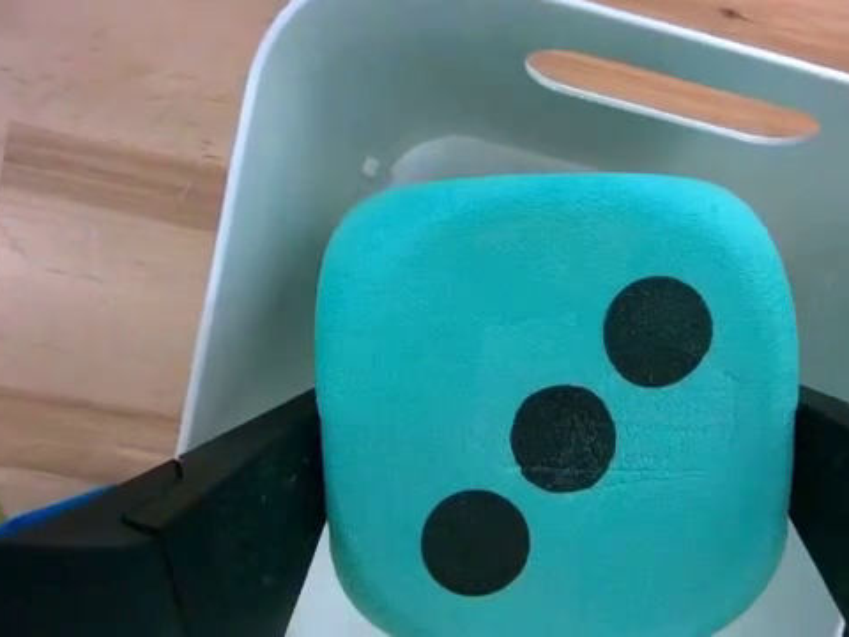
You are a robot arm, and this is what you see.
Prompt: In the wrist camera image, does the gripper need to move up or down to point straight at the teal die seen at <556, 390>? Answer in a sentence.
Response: In the wrist camera image, pointing straight at the teal die seen at <556, 390> requires the gripper to move up.

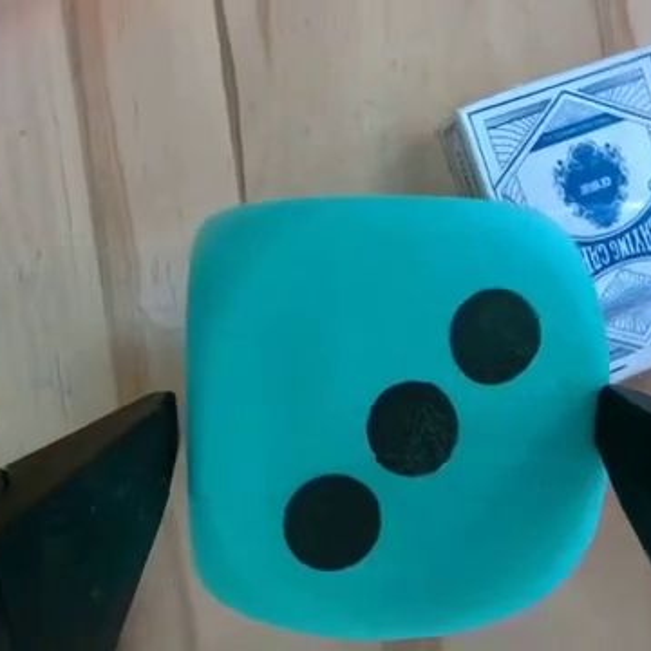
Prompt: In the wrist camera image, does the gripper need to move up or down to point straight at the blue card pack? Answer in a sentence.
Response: In the wrist camera image, pointing straight at the blue card pack requires the gripper to move up.

